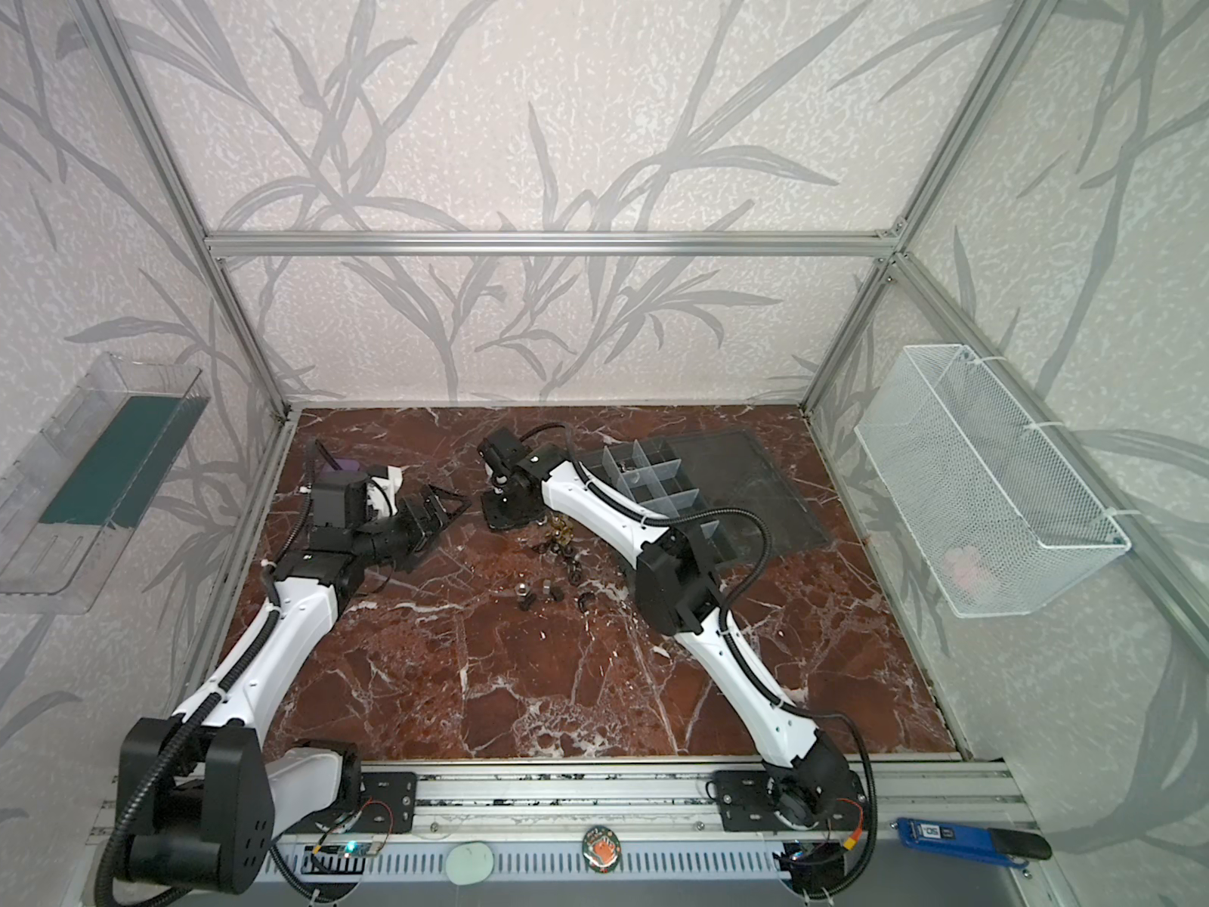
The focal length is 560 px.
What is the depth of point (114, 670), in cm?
78.1
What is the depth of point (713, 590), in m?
0.683
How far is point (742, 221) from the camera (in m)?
0.969
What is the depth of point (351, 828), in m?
0.728
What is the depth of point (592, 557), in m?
1.006
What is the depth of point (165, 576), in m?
0.895
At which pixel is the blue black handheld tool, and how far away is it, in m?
(1000, 846), 0.743 m
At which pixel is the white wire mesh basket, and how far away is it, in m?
(997, 538), 0.776 m
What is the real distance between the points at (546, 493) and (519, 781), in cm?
40.7
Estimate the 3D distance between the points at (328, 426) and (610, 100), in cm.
82.1
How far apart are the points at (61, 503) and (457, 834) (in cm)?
65.0
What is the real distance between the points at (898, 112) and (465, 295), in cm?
74.3
